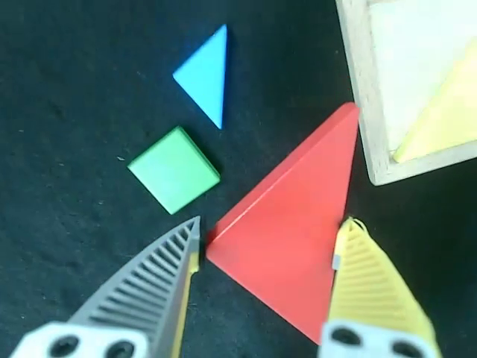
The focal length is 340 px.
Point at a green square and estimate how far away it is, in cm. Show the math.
Position in the image: (173, 168)
Edges: (153, 145), (195, 197)
Span in pixels = √((195 − 153)² + (197 − 145)²) = 67 px
Physical span ≈ 3.6 cm
Depth = focal length × physical span / span in pixels = 340 × 3.6 / 67 = 18.3 cm
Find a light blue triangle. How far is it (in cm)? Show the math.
Position in the image: (207, 74)
Edges: (173, 73), (224, 76)
Span in pixels = √((224 − 173)² + (76 − 73)²) = 51 px
Physical span ≈ 2.4 cm
Depth = focal length × physical span / span in pixels = 340 × 2.4 / 51 = 16.0 cm
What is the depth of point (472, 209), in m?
0.191
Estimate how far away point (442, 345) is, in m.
0.231
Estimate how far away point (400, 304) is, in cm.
8.6
